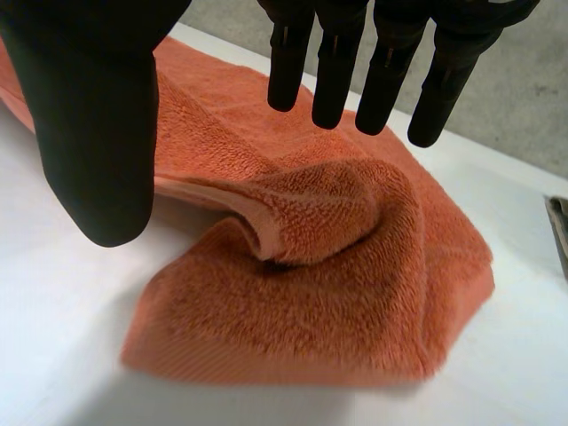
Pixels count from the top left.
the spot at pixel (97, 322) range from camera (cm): 14
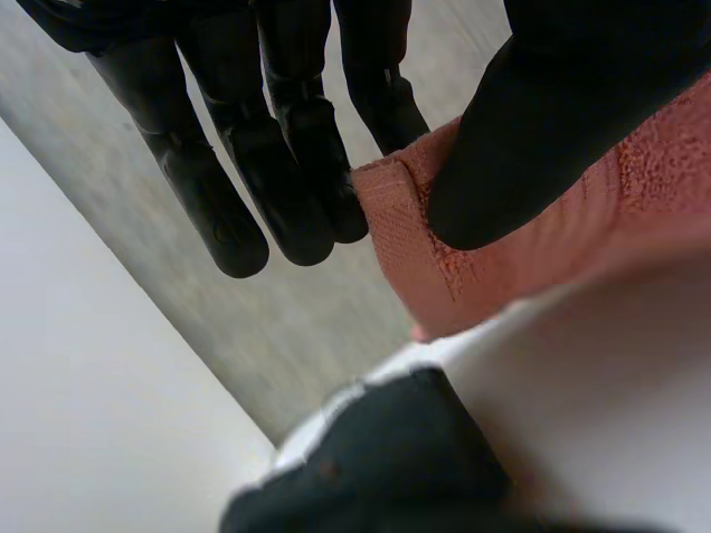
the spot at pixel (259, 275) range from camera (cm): 61
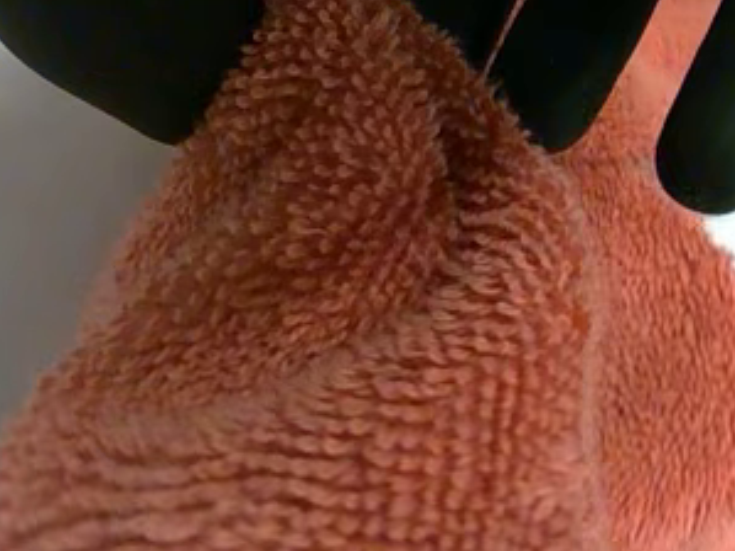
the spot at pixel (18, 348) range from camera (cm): 16
